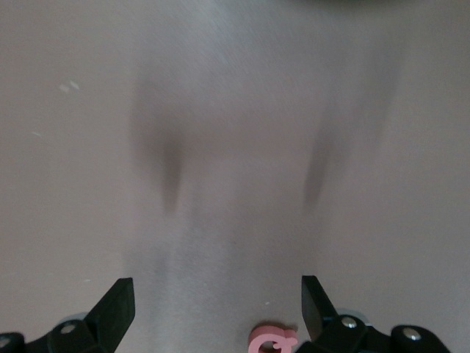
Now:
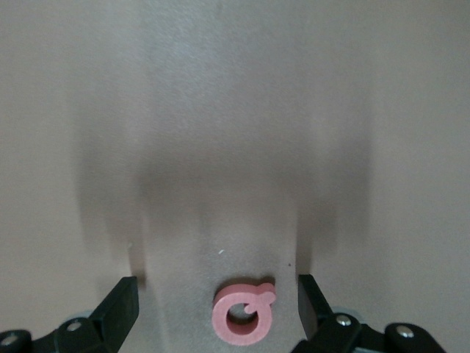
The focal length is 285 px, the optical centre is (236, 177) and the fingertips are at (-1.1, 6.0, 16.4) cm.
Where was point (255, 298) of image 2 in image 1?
[282, 340]
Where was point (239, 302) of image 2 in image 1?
[269, 340]
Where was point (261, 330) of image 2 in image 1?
out of view
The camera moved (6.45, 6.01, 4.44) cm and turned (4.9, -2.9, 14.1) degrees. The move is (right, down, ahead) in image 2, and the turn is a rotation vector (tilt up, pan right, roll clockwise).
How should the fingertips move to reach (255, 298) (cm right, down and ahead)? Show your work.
In image 1: (282, 340)
Lens distortion: small
Without the rotation = (282, 340) rotated by (-4.9, 2.9, -14.1) degrees = (344, 357)
Disparity in x = 344 − 255 = 89 px
Pixels from centre = 344 − 236 = 108 px
Depth = (focal length × move right − pixels from centre × move ahead) / disparity = (285 × 6.45 − 108 × 4.44) / 89 = (1838.25 − 479.52) / 89 = 1358.73 / 89 = 15.3 cm
Right of the camera = (x − centre x) × depth / focal length = (255 − 236) × 15.3 / 285 = 1.0 cm
Down from the camera = (y − centre y) × depth / focal length = (298 − 177) × 15.3 / 285 = 6.5 cm
Offset = (right, down, depth) − fingertips = (1.0, 6.5, 15.3) − (-1.1, 6.0, 16.4) = (2.1, 0.5, -1.1) cm
If I closed now, would that point be between the fingertips? maybe
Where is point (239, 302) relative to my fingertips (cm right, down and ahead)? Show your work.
In image 1: (269, 340)
Lens distortion: small
Without the rotation = (269, 340) rotated by (-4.9, 2.9, -14.1) degrees = (330, 360)
Disparity in x = 330 − 239 = 91 px
Pixels from centre = 330 − 236 = 94 px
Depth = (focal length × move right − pixels from centre × move ahead) / disparity = (285 × 6.45 − 94 × 4.44) / 91 = (1838.25 − 417.36) / 91 = 1420.89 / 91 = 15.6 cm
Right of the camera = (x − centre x) × depth / focal length = (239 − 236) × 15.6 / 285 = 0.2 cm
Down from the camera = (y − centre y) × depth / focal length = (302 − 177) × 15.6 / 285 = 6.8 cm
Offset = (right, down, depth) − fingertips = (0.2, 6.8, 15.6) − (-1.1, 6.0, 16.4) = (1.3, 0.8, -0.8) cm
If I closed now, would that point be between the fingertips? yes
